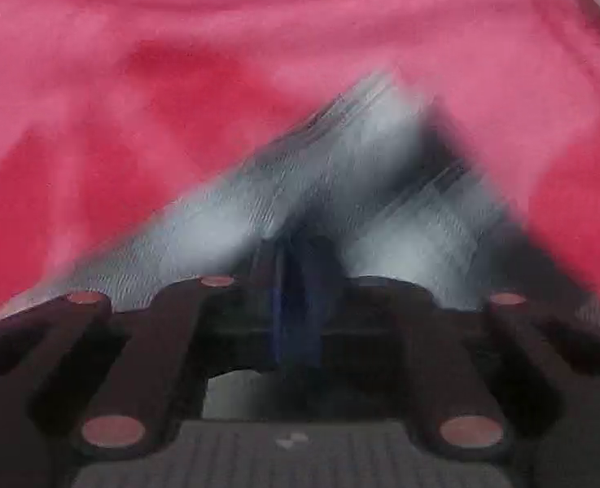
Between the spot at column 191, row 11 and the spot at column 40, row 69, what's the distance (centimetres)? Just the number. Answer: 5.6
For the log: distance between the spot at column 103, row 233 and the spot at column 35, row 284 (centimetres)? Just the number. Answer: 2.4
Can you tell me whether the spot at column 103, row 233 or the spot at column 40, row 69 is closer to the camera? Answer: spot at column 103, row 233
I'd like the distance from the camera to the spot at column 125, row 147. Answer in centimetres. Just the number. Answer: 16.7
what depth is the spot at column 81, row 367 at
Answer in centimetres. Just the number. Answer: 7.9
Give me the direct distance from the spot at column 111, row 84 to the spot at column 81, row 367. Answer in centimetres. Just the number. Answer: 12.2
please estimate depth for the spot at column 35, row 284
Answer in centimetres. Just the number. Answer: 15.5
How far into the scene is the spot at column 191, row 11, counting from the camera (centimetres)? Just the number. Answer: 18.3
